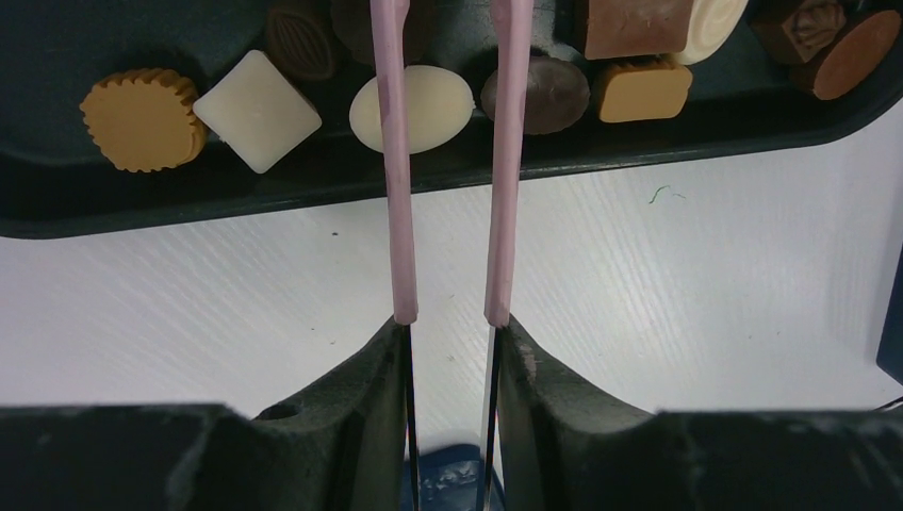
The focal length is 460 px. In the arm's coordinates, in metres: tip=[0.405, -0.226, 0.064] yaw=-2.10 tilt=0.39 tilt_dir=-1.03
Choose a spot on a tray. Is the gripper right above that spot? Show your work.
Tray: at (74, 42)
Spot straight below the gripper: (429, 239)
Offset right in the picture: about -0.101 m
Offset up in the picture: about 0.079 m
Picture right, in the arm's axes = (cos(yaw), sin(yaw)) = (cos(-2.10), sin(-2.10)) = (-0.505, -0.863)
Picture up, in the arm's axes = (-sin(yaw), cos(yaw)) = (0.863, -0.505)
Move = offset right * picture right + offset up * picture up = -0.101 * (-0.505, -0.863) + 0.079 * (0.863, -0.505) = (0.119, 0.047) m
Target = tip + move = (0.405, -0.226) + (0.119, 0.047) = (0.524, -0.179) m
Length of the move = sqrt(0.119^2 + 0.047^2) = 0.128 m
Lined up (within 0.02 m)? 0.128 >= 0.02, so no
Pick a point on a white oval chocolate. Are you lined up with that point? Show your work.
White oval chocolate: at (719, 20)
Spot straight below the gripper: (429, 239)
Offset right in the picture: about 0.098 m
Offset up in the picture: about 0.082 m
Picture right, in the arm's axes = (cos(yaw), sin(yaw)) = (cos(-2.10), sin(-2.10)) = (-0.505, -0.863)
Picture up, in the arm's axes = (-sin(yaw), cos(yaw)) = (0.863, -0.505)
Move = offset right * picture right + offset up * picture up = 0.098 * (-0.505, -0.863) + 0.082 * (0.863, -0.505) = (0.021, -0.126) m
Target = tip + move = (0.405, -0.226) + (0.021, -0.126) = (0.426, -0.352) m
Length of the move = sqrt(0.021^2 + (-0.126)^2) = 0.128 m
Lined up (within 0.02 m)? 0.128 >= 0.02, so no
